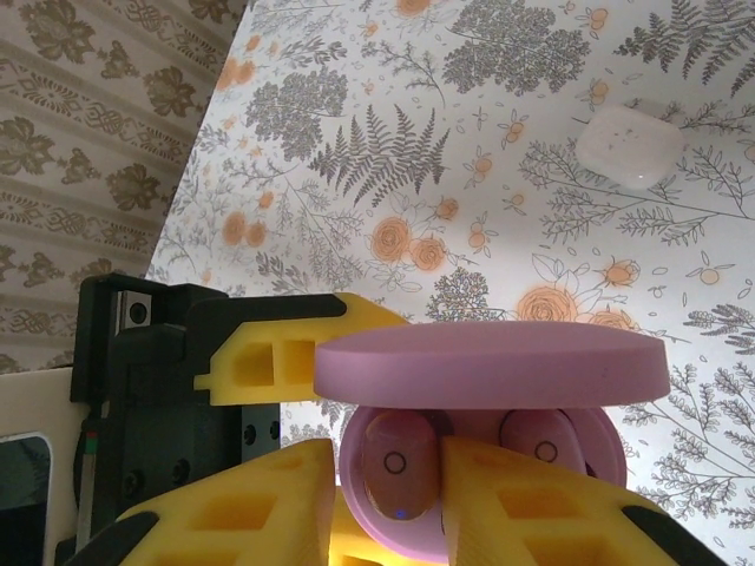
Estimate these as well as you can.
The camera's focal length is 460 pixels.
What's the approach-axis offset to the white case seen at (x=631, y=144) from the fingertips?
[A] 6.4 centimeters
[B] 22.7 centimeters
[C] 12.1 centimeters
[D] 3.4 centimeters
[B]
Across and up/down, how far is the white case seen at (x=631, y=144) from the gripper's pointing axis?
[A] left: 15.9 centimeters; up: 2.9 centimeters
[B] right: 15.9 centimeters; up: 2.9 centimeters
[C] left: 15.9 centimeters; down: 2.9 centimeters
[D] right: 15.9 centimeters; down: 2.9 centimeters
[B]
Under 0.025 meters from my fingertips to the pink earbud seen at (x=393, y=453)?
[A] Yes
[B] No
[A]
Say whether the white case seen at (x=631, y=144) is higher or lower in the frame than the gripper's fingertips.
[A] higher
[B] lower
[A]
